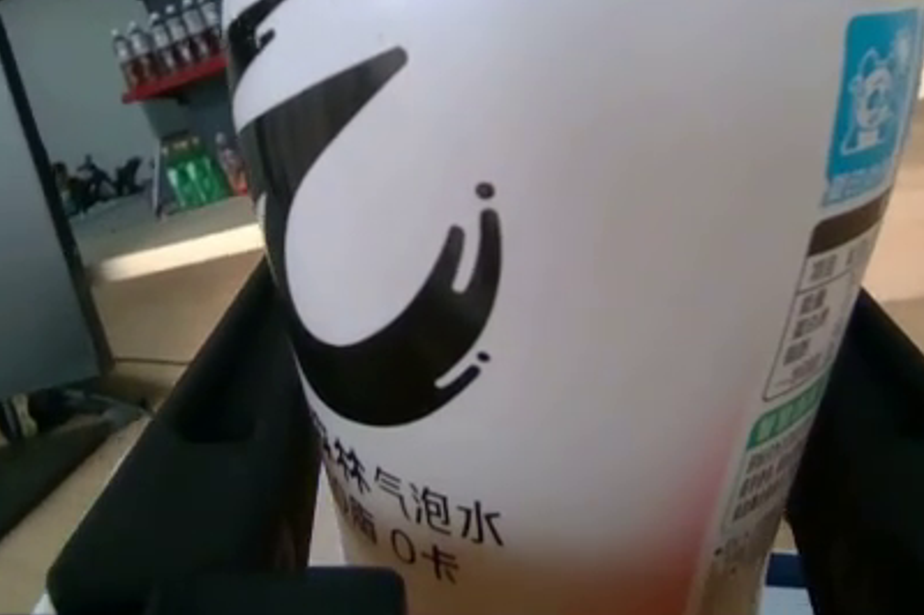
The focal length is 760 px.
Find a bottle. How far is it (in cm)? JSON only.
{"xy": [555, 223], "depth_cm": 6.1}
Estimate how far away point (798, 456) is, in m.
0.084
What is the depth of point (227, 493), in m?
0.076
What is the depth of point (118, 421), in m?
0.737
